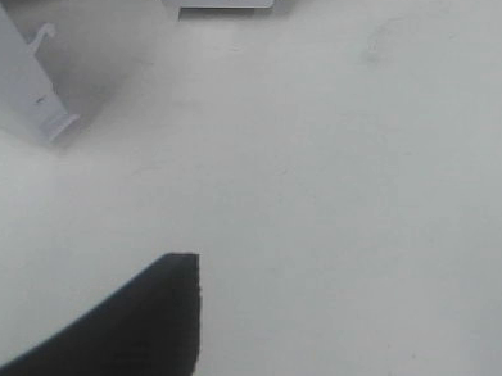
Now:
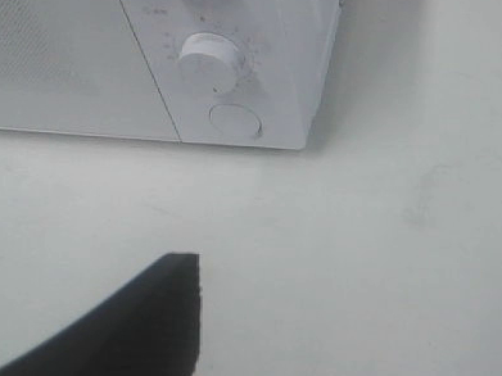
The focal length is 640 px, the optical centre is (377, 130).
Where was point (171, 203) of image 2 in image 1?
[157, 58]
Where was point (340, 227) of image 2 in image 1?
[308, 68]
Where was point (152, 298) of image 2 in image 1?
on the gripper
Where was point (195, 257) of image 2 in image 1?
on the gripper
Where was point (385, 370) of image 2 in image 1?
[349, 163]
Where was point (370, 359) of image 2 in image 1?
[336, 157]
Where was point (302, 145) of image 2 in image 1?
[270, 3]
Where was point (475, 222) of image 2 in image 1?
[425, 58]
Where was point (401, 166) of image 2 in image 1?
[359, 21]
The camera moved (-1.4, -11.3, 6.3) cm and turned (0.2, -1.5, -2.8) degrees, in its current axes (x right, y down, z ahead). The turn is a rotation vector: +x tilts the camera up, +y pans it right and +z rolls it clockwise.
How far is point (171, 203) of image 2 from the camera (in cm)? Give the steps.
In image 1: (157, 58)
Lens distortion: small
With the camera's turn undone = (157, 58) rotated by (-0.2, 1.5, 2.8) degrees = (179, 51)
Disparity in y = 51 - 203 = -152 px
Pixels from centre = 51 - 130 = -79 px
Depth = (focal length × move down - pixels from centre × move ahead) / disparity = (640 × (-11.3) - (-79) × 6.3) / (-152) = (-7232 - (-497.7)) / (-152) = -6734.3 / (-152) = 44.3 cm
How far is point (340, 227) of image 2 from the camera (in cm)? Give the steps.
In image 1: (308, 68)
Lens distortion: small
With the camera's turn undone = (308, 68) rotated by (-0.2, 1.5, 2.8) degrees = (328, 68)
Disparity in y = 68 - 227 = -159 px
Pixels from centre = 68 - 130 = -62 px
Depth = (focal length × move down - pixels from centre × move ahead) / disparity = (640 × (-11.3) - (-62) × 6.3) / (-159) = (-7232 - (-390.6)) / (-159) = -6841.4 / (-159) = 43.0 cm
